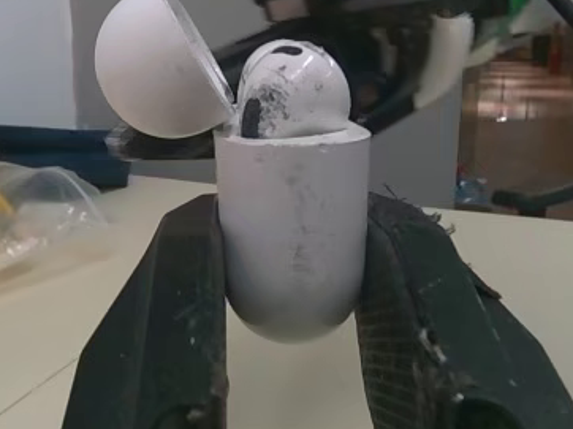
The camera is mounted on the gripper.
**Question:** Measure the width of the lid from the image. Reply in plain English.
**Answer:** About 1.7 cm, judging by the image.

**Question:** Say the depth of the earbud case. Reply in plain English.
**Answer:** 7.8 cm or so.

